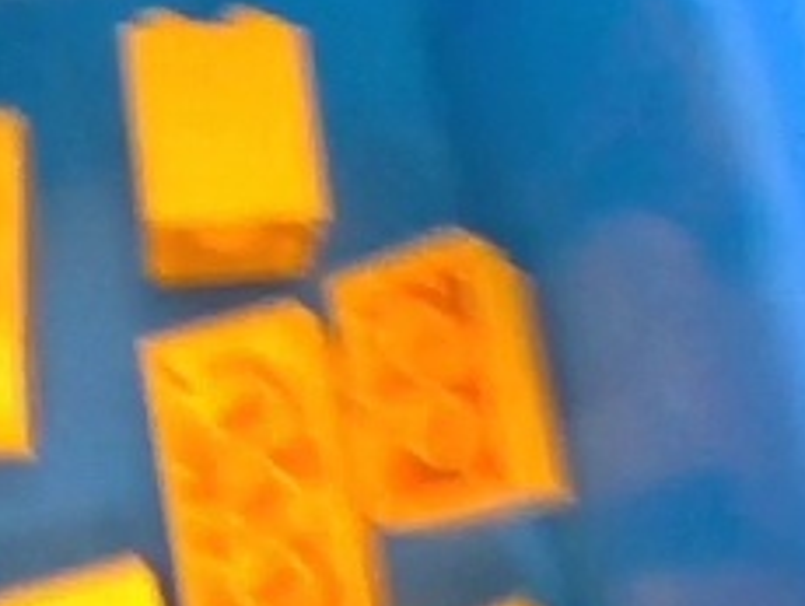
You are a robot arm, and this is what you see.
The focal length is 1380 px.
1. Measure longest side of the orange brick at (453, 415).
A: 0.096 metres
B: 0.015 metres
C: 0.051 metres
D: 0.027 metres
C
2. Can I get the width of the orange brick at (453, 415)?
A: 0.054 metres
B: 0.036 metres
B
